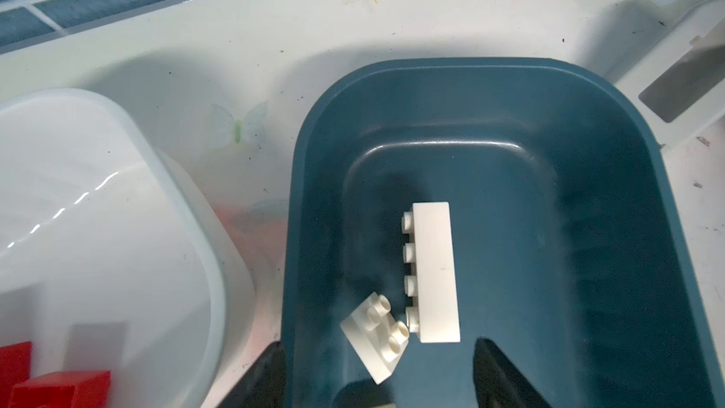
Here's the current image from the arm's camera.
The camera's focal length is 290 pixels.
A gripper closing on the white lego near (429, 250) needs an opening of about two centimetres.
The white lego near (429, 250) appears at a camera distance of fifteen centimetres.
